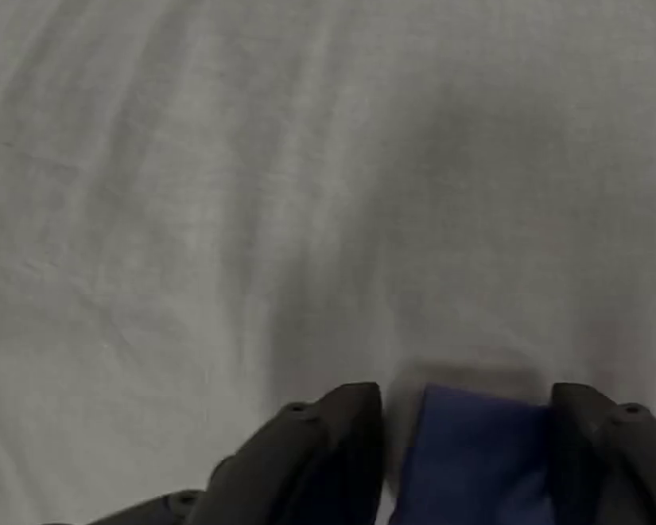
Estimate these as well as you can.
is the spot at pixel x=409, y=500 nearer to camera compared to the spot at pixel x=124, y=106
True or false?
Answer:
True.
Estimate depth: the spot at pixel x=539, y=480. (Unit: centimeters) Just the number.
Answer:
10.3
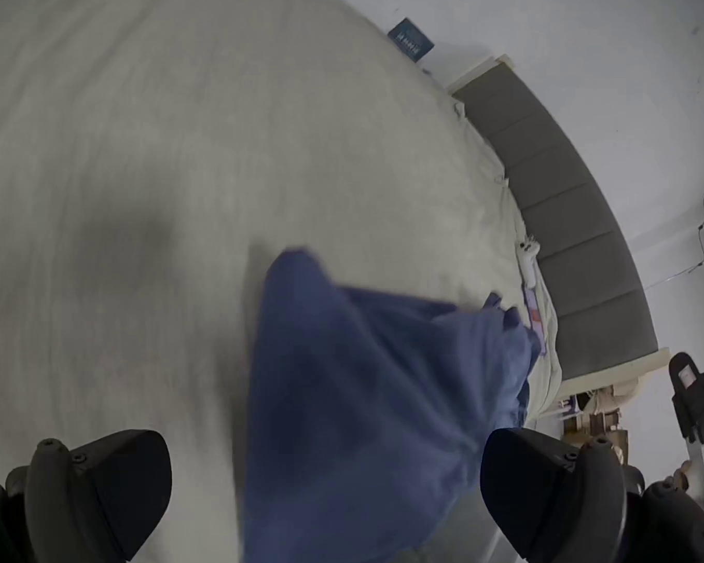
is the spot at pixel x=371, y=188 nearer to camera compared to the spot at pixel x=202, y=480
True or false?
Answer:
False.
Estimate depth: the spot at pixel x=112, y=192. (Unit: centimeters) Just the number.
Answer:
10.6
